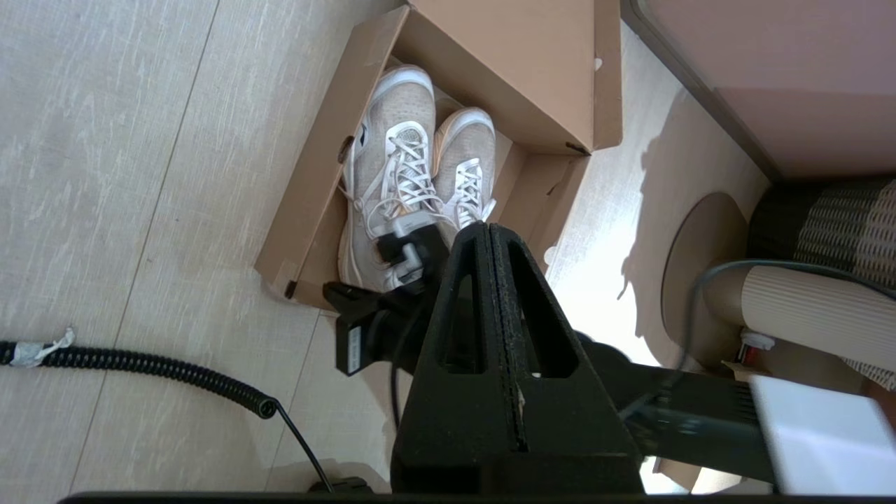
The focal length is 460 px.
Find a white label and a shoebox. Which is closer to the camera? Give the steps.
White label: pixel (355, 330), depth ≈ 34.1 cm
Shoebox: pixel (518, 57), depth ≈ 52.9 cm
Comparison: 34.1 < 52.9
Closer: white label
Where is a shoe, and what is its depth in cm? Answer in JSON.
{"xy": [387, 176], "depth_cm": 49.8}
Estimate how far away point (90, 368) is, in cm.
42.3
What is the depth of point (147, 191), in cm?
43.1
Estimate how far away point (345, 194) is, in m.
0.53
